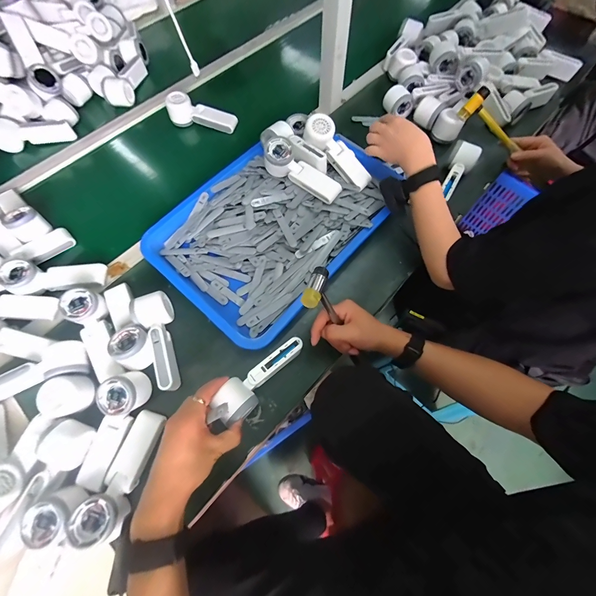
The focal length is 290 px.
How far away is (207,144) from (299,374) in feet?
2.16

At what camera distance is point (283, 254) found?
54.9 cm

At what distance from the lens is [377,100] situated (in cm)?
75.9

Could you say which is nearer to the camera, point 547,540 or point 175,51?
point 547,540

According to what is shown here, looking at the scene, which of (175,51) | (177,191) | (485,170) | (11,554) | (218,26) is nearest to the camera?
(11,554)

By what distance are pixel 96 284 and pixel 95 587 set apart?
455 millimetres

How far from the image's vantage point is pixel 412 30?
2.633ft

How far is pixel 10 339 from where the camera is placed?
0.49 meters

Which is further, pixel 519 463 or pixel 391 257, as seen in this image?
pixel 519 463

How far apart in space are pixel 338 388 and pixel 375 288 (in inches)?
8.20

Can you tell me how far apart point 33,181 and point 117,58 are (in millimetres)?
432

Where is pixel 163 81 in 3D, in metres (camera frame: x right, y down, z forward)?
(-0.503, -0.808, 1.071)

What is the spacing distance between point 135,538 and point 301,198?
559 mm

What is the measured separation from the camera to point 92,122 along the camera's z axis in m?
0.79

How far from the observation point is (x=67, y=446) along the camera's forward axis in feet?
1.38

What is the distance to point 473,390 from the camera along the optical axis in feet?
1.39

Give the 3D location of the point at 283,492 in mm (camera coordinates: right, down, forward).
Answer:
(-51, 660, 975)

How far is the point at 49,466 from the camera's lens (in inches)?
16.12

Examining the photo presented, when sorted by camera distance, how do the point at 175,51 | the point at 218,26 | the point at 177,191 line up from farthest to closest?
the point at 218,26 → the point at 175,51 → the point at 177,191

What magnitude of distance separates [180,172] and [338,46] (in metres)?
0.49

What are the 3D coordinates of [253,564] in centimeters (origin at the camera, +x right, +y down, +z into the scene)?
(-9.1, 54.6, 58.8)

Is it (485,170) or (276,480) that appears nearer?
(485,170)

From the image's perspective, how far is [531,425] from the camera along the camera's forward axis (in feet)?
1.26
